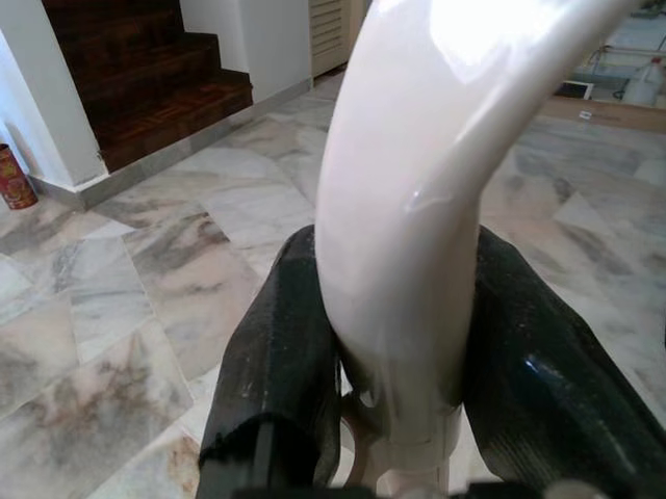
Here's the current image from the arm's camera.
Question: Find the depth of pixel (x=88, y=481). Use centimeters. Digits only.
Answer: 82.8

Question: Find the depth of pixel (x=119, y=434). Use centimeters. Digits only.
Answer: 89.8

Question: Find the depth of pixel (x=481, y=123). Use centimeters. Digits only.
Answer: 6.0

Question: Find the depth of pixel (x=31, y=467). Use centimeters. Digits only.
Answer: 85.1

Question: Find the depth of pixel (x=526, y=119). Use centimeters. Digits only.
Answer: 6.1

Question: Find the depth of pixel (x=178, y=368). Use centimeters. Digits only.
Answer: 101.7

